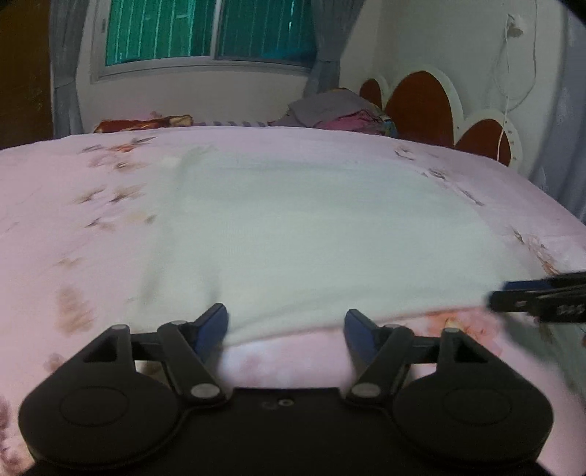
Is the bed at (73, 220) less than 9 cm away from where the picture was taken? Yes or no?
no
which is nearer, the surface at (82, 297) or the headboard at (421, 99)
Looks like the surface at (82, 297).
Please determine how far apart the bed at (73, 220) and the headboard at (421, 99) are. Roughly is fine.
Somewhere around 164 cm.
